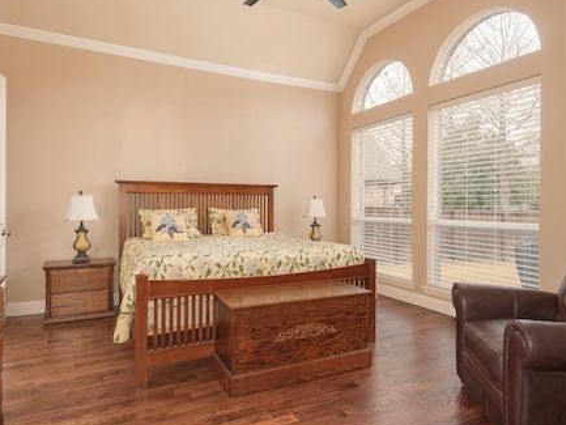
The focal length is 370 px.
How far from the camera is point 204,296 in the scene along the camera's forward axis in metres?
2.70

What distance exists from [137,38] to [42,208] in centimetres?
216

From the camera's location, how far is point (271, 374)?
2364 mm

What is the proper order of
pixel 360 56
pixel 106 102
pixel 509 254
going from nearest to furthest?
pixel 509 254
pixel 106 102
pixel 360 56

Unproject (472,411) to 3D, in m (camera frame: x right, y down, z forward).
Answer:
(1.07, 1.13, 2.14)

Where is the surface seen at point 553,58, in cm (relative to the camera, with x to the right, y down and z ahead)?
(220, -126, 305)

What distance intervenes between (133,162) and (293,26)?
2.60 metres

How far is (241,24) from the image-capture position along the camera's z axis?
447cm

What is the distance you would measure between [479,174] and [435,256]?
102 centimetres

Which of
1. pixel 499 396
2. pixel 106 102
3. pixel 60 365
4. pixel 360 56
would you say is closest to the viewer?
pixel 499 396

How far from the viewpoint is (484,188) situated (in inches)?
144

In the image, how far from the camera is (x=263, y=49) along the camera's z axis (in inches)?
190

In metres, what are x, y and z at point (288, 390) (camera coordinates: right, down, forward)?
(0.03, 1.12, 2.36)

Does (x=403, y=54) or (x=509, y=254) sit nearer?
(x=509, y=254)

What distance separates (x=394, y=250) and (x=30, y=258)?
13.6 ft

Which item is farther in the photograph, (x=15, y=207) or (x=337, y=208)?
(x=337, y=208)

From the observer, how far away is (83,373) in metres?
2.56

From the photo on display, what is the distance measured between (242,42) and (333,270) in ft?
10.4

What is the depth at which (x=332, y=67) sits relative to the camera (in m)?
5.38

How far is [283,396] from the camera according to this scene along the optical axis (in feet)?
7.49

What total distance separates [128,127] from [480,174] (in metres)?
3.85

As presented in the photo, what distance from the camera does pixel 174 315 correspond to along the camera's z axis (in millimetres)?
2763

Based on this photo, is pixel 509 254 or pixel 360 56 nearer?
pixel 509 254
